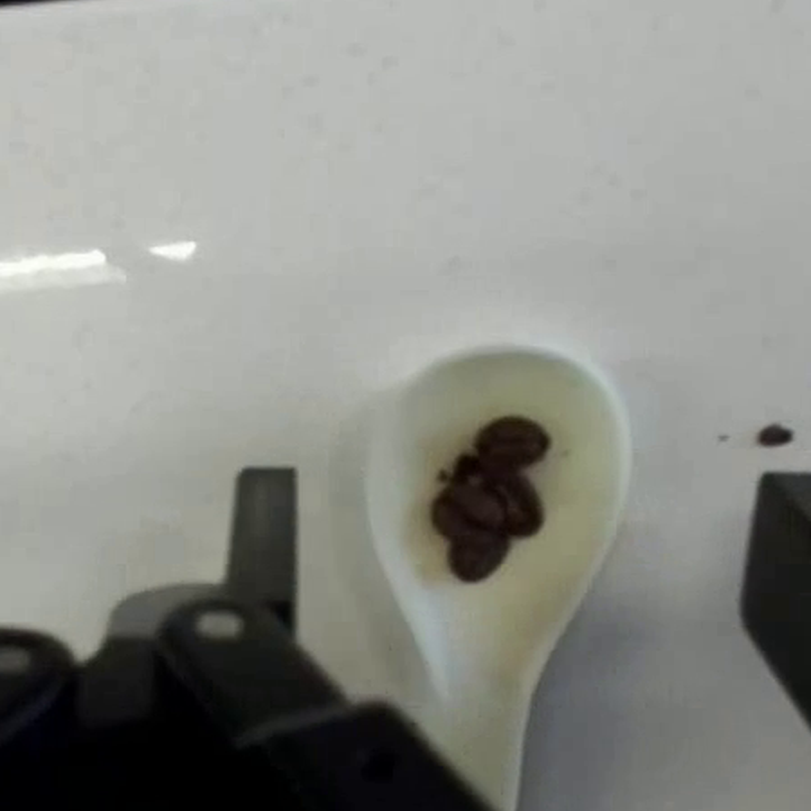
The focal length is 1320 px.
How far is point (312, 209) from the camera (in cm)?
18.2
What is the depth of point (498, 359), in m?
0.179
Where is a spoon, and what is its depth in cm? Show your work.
Location: (482, 624)
Edges: (368, 523), (581, 601)
Size in pixels = √((581 - 368)² + (601 - 523)²) = 227 px
Physical size ≈ 3.4 cm
Depth = focal length · physical size / size in pixels = 1320 · 3.4 / 227 = 19.8 cm
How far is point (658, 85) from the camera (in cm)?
17.7
